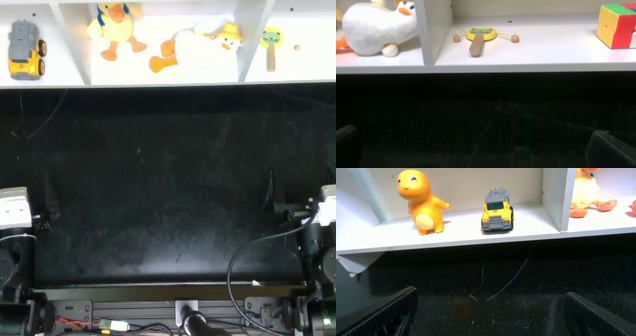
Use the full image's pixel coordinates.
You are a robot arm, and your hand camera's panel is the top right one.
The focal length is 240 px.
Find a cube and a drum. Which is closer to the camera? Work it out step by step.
Cube: pixel (626, 25), depth ~ 31.0 cm
Drum: pixel (481, 38), depth ~ 36.0 cm
Compare the depths: 31.0 < 36.0
Closer: cube
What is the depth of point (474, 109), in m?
0.371
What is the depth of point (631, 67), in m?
0.295
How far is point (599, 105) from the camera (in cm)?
35.7
